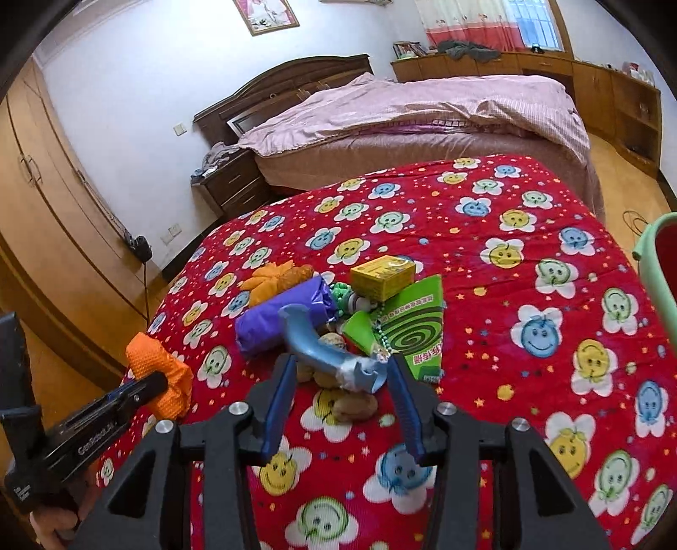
[request] Is the blue pipe at 322,347 farther from the camera than the spot at pixel 199,148, or is it the other way around?
[reply] spot at pixel 199,148
[request] Can you tell how far the spot at pixel 345,249 is from the camera (mm)? Digits only.
[reply] 246
[request] How much farther into the scene does the spot at pixel 235,345 lie than the spot at pixel 399,314 (mm)? Digits only.
[reply] 48
[request] distance camera the spot at pixel 491,383
(Unit: mm) Digits only.
[reply] 118
[request] what depth is the spot at pixel 362,287 at
(Unit: mm) Digits only.
[reply] 168
[request] Could you estimate how far the spot at pixel 205,224 is from the camera (mm)? Digits only.
[reply] 1860
[request] Based on this photo, what's the distance between the blue pipe at 322,347 and the spot at pixel 345,249 (mm)? Digits only.
[reply] 128
